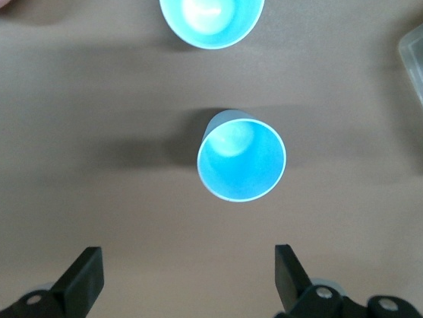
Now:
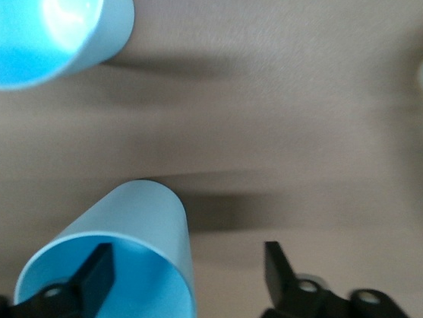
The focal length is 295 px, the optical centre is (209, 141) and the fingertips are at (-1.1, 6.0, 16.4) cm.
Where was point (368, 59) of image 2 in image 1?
[369, 37]
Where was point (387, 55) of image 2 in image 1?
[380, 35]
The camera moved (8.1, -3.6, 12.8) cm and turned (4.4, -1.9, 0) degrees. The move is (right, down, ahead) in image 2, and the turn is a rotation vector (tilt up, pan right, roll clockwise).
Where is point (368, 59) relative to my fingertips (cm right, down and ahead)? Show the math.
Same point in image 1: (369, 37)
Lens distortion: small, but the point shifts too little to triangulate reliably
Depth by eye ≈ 18.3 cm
Right of the camera ≈ 10.0 cm
Down from the camera ≈ -5.2 cm
Offset = (right, down, depth) - fingertips = (10.0, -5.2, 18.3) - (-1.1, 6.0, 16.4) = (11.1, -11.2, 1.9) cm
Would closing now pinch that exact spot? no
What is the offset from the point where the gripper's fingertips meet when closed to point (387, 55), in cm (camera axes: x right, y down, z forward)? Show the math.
Same point in image 1: (380, 35)
Lens distortion: small
With the camera's turn undone = (380, 35) rotated by (-4.4, 1.9, 0) degrees = (389, 58)
Parallax in y = 58 - 55 = 3 px, too small to triangulate
Depth by eye ≈ 18.2 cm
Right of the camera ≈ 11.2 cm
Down from the camera ≈ -5.4 cm
Offset = (right, down, depth) - fingertips = (11.2, -5.4, 18.2) - (-1.1, 6.0, 16.4) = (12.3, -11.4, 1.8) cm
Would closing now pinch that exact spot? no
